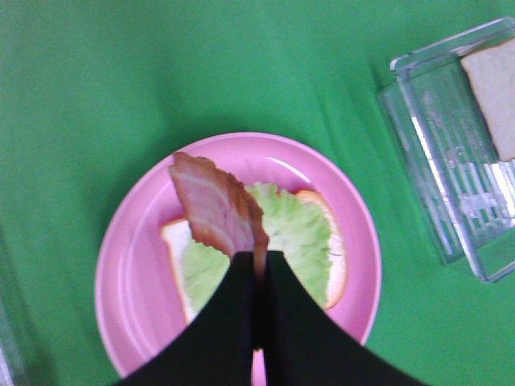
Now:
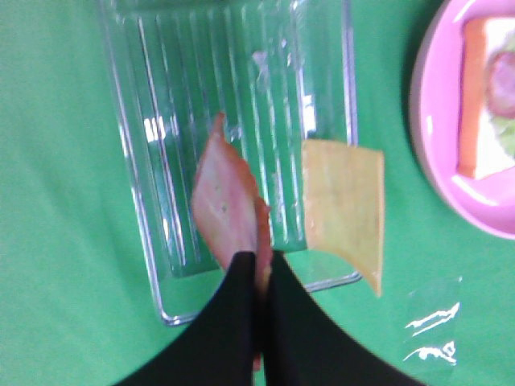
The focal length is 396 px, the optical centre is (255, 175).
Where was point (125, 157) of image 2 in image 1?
out of view
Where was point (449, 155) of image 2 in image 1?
hidden
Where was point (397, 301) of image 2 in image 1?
out of view
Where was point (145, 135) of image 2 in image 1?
out of view
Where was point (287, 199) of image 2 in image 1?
out of view
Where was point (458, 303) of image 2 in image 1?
out of view
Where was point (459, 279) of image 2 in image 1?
out of view
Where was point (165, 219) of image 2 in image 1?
out of view
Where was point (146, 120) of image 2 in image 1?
out of view
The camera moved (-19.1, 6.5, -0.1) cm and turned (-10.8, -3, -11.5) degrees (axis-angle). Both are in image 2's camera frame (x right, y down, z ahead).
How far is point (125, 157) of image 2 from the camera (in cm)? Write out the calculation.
Match in image 1: out of view, so can't triangulate
Depth ≈ 27.2 cm
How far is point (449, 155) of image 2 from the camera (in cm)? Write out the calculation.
Match in image 1: hidden, so can't triangulate
Depth ≈ 30.5 cm
